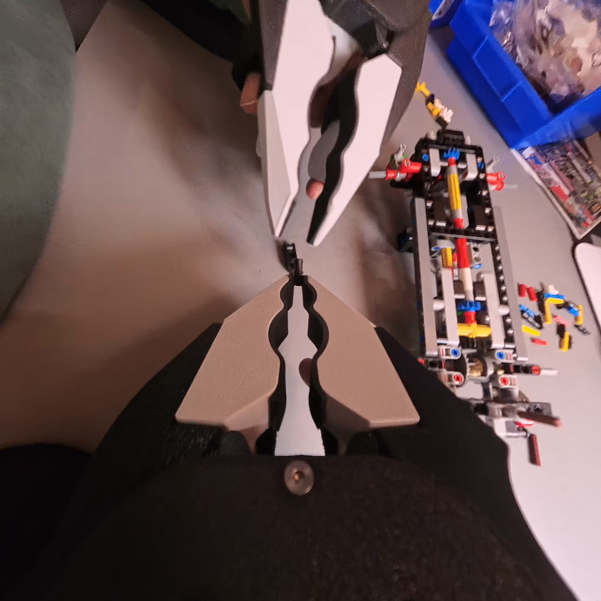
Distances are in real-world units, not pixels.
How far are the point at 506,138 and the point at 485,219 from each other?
0.886ft

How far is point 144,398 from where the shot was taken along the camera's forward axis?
68 mm

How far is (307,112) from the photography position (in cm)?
12.1

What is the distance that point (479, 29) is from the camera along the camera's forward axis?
0.325m

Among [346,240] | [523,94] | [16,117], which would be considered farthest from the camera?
[523,94]

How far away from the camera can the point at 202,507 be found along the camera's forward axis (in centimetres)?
4.5

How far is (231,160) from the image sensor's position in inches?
8.13

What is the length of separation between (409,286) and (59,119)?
280 millimetres

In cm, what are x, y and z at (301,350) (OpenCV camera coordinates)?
(0.1, 3.5, 17.6)

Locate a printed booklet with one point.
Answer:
[569,182]

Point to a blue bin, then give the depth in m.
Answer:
[488,81], 0.337 m

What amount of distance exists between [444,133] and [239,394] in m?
0.251

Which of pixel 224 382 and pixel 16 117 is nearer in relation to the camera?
pixel 224 382

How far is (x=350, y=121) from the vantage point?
13.7 cm

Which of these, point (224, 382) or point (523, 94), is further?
point (523, 94)

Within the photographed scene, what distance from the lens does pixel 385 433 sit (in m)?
0.061

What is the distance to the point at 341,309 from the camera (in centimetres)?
10.4

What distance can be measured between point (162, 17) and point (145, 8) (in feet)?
0.049

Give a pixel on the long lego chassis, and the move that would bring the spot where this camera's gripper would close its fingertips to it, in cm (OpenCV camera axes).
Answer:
[461, 276], offset (11.6, -0.3, 2.8)

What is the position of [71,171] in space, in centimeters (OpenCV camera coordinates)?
(-15.0, -8.5, 16.5)

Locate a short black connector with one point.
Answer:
(289,256)
